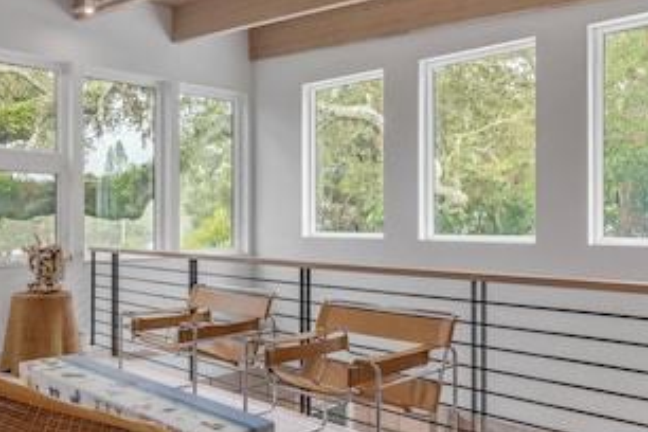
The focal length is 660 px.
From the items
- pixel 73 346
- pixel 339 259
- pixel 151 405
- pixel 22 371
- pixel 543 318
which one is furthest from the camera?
pixel 339 259

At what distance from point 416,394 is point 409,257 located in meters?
2.52

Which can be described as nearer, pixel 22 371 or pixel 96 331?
pixel 22 371

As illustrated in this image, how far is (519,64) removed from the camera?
5.22m

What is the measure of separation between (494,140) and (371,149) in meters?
1.09

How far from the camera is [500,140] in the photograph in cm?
531

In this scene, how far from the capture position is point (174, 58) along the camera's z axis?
5940 millimetres

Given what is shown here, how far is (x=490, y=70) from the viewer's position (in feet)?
17.5

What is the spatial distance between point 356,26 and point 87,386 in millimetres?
4165

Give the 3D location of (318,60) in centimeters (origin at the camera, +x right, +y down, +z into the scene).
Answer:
(-8, -143, 622)

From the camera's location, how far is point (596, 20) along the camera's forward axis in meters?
4.81

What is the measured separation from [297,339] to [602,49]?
3.08m

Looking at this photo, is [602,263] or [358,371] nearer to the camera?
[358,371]

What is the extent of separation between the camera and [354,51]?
19.6 ft

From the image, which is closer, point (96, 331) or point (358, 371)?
point (358, 371)

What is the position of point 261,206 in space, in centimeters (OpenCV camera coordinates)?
(-65, -9, 665)

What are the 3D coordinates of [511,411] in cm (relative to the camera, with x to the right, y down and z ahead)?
(133, 143, 512)

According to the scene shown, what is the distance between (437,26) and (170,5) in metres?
2.33

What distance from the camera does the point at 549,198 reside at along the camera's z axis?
4.99 m

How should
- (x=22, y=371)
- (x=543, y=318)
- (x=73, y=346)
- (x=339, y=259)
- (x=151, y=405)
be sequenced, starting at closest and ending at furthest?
(x=151, y=405) < (x=22, y=371) < (x=73, y=346) < (x=543, y=318) < (x=339, y=259)

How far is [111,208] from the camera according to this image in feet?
18.0

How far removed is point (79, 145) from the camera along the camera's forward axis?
516 centimetres

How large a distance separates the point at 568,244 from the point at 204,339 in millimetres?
2644
